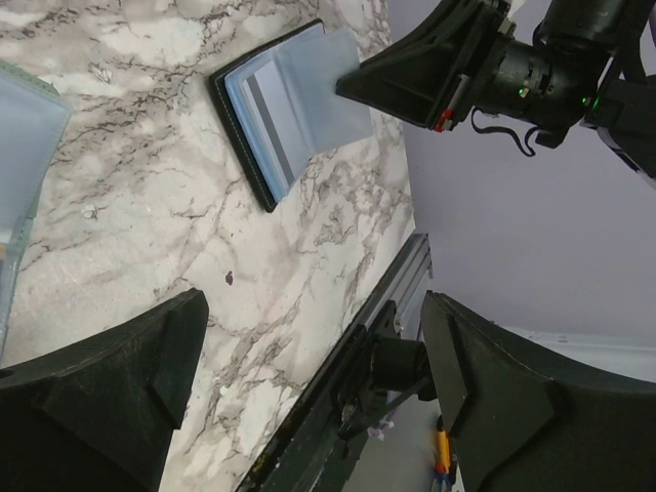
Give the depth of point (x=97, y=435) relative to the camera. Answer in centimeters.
~8.3 cm
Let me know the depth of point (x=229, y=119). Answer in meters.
~0.268 m
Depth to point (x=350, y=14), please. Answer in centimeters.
~45.7 cm
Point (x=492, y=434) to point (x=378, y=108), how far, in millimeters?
~297 mm
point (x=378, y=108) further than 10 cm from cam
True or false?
True
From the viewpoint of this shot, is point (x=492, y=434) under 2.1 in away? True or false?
False
